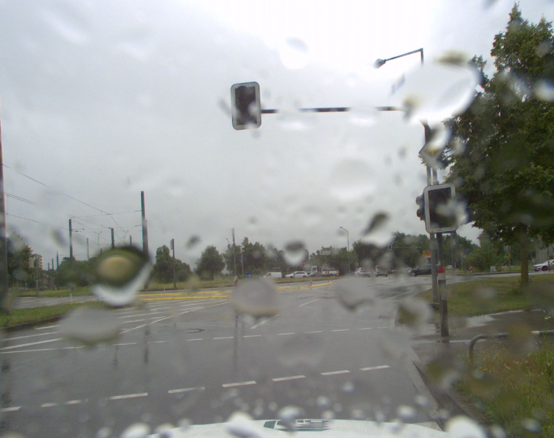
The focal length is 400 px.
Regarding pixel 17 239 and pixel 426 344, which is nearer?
pixel 426 344

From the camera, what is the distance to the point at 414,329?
902 centimetres

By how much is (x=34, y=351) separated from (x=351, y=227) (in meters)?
39.3

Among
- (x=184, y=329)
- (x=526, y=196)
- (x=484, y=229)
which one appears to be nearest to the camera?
(x=184, y=329)

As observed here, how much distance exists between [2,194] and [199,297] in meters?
10.1

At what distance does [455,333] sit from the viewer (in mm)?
8260

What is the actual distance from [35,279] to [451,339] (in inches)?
1385

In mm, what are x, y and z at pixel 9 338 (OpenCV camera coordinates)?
(-6395, 2857, 9442)

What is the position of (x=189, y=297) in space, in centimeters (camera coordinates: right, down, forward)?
(-483, 439, 2175)

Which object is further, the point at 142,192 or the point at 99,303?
the point at 142,192

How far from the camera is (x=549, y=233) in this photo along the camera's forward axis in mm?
24038

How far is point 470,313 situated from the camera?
11080 millimetres

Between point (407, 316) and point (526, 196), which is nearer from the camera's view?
point (407, 316)

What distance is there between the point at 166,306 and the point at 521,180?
14925 mm

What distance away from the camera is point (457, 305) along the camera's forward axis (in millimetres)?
12929

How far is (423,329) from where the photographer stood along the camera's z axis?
9044 mm

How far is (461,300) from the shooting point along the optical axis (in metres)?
14.6

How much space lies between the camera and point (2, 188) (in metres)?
15.3

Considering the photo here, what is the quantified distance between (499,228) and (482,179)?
9.34 meters

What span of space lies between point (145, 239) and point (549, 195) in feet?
99.7

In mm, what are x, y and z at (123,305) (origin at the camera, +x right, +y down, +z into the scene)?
(-6693, 3781, 17253)

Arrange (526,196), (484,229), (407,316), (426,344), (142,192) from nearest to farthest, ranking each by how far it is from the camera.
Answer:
(426,344), (407,316), (526,196), (484,229), (142,192)

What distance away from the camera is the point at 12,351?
785 cm
